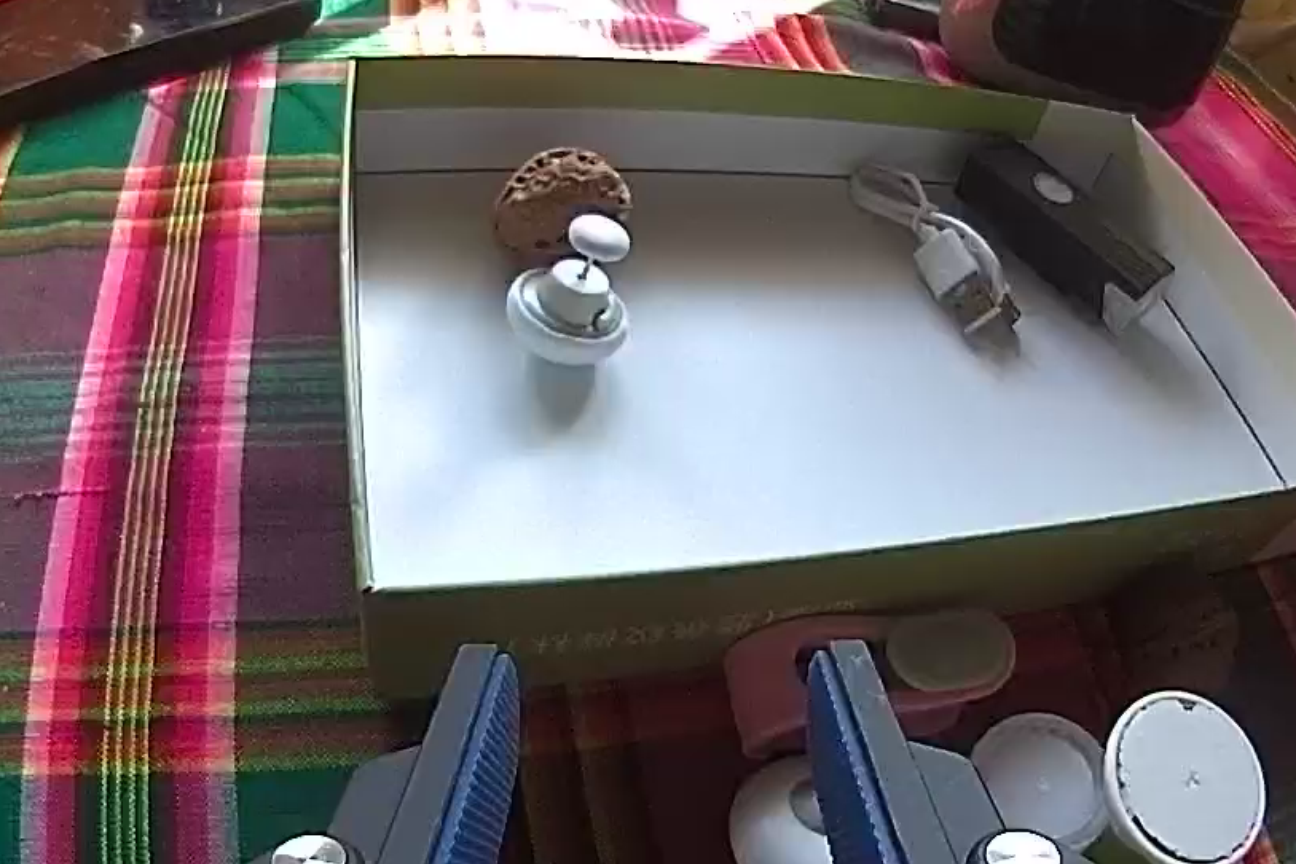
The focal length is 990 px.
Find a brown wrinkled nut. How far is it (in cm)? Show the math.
Location: (547, 188)
Endpoints: (492, 230), (616, 172)
Size in pixels = sqrt((616 - 492)^2 + (230 - 172)^2) = 137 px
Actual size ≈ 3.0 cm
Depth = focal length * actual size / size in pixels = 990 * 3.0 / 137 = 21.7 cm
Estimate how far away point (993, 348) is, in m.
0.24
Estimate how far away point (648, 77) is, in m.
0.24
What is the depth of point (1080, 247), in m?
0.25
